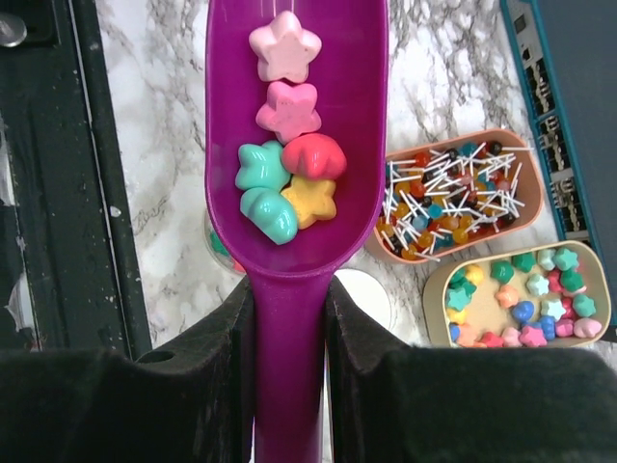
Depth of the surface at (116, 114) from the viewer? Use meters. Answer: It's 0.329 m away.
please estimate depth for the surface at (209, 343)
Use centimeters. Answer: 8.1 cm.
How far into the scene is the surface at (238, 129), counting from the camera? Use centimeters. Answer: Estimated at 13.7 cm.
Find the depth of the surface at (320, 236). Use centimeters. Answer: Estimated at 13.2 cm.
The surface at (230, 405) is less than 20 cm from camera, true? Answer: yes
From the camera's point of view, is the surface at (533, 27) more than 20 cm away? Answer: yes
